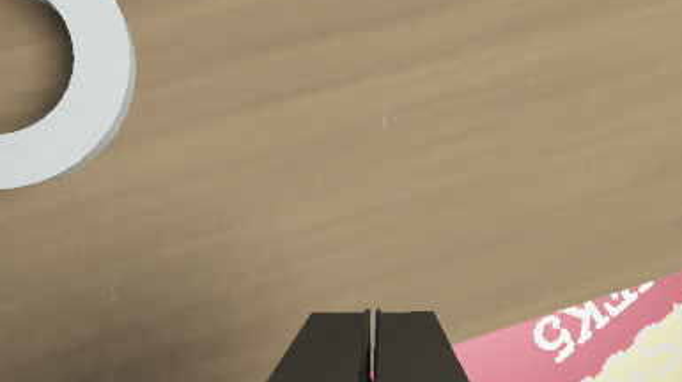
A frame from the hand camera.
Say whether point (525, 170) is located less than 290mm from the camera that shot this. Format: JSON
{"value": true}
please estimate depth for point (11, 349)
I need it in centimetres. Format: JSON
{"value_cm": 20.6}
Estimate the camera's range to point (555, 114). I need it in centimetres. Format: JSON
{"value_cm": 22.5}
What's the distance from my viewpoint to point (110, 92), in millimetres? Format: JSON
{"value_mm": 190}
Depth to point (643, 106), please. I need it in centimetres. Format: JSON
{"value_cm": 22.9}
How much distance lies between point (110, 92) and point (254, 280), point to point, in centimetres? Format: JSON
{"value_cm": 5.5}
